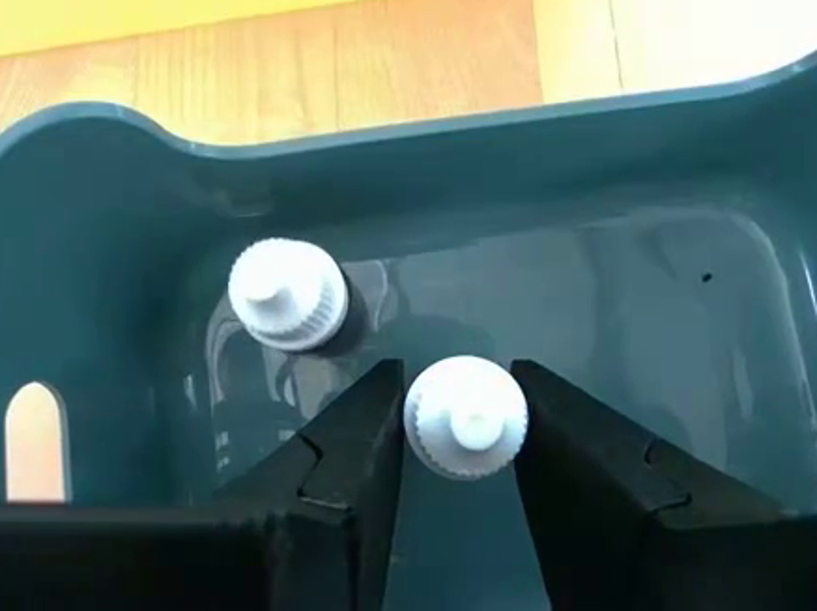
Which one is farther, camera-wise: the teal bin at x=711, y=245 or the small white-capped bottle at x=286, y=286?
the teal bin
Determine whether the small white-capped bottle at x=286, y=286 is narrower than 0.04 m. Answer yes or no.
yes
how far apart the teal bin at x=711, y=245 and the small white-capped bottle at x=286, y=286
around 9.4 cm
